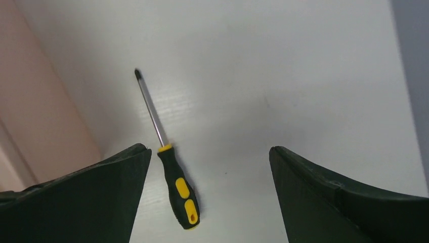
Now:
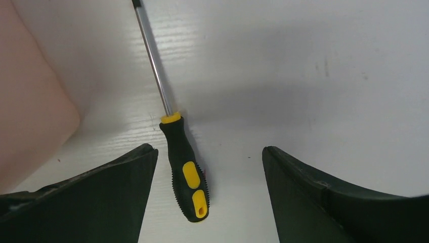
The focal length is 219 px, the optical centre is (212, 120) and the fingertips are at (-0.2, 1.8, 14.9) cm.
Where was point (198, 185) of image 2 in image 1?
[188, 195]
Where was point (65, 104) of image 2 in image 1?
[91, 146]
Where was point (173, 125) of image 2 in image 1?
[166, 153]
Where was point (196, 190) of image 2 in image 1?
[186, 199]
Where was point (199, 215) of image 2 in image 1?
[191, 221]
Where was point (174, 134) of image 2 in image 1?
[168, 159]
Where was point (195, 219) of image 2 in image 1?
[188, 226]
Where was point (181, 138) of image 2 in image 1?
[173, 162]
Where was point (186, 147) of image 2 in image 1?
[178, 168]
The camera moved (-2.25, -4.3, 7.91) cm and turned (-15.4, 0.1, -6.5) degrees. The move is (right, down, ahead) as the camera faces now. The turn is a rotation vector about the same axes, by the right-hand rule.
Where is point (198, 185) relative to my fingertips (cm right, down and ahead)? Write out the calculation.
In image 1: (188, 195)
Lens distortion: small
Corrected for the turn = (188, 195) rotated by (15.4, -0.1, 6.5) degrees = (184, 131)
Disparity in y = 131 - 185 = -54 px
Pixels from centre = 131 - 120 = 11 px
Depth = (focal length * move down - pixels from centre * move ahead) / disparity = (219 * (-4.3) - 11 * 7.91) / (-54) = (-941.7 - 87.01) / (-54) = -1028.71 / (-54) = 19.1 cm
Right of the camera = (x - centre x) * depth / focal length = (198 - 212) * 19.1 / 219 = -1.2 cm
Down from the camera = (y - centre y) * depth / focal length = (185 - 120) * 19.1 / 219 = 5.7 cm
From the fingertips = (right, down, depth) - fingertips = (-1.2, 5.7, 19.1) - (-0.2, 1.8, 14.9) = (-1.0, 3.9, 4.2) cm
If I closed now, would that point be between the fingertips? no
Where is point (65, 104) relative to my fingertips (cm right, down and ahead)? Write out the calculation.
In image 1: (91, 146)
Lens distortion: small
Corrected for the turn = (91, 146) rotated by (15.4, -0.1, 6.5) degrees = (90, 73)
Disparity in y = 73 - 104 = -31 px
Pixels from centre = 73 - 120 = -47 px
Depth = (focal length * move down - pixels from centre * move ahead) / disparity = (219 * (-4.3) - (-47) * 7.91) / (-31) = (-941.7 - (-371.77)) / (-31) = -569.93 / (-31) = 18.4 cm
Right of the camera: about -12.5 cm
Down from the camera: about -1.4 cm
From the fingertips = (right, down, depth) - fingertips = (-12.5, -1.4, 18.4) - (-0.2, 1.8, 14.9) = (-12.3, -3.2, 3.5) cm
If I closed now, would that point be between the fingertips? no
